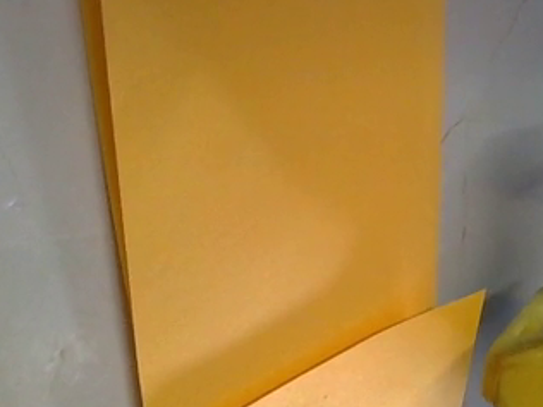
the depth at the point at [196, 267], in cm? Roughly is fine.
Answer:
12cm.
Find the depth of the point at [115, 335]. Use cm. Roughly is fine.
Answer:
11cm.
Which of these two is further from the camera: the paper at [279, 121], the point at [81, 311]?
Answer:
The paper at [279, 121].
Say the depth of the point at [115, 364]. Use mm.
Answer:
112mm.
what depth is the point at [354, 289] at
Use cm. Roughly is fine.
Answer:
16cm.
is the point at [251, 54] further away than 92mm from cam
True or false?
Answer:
True.
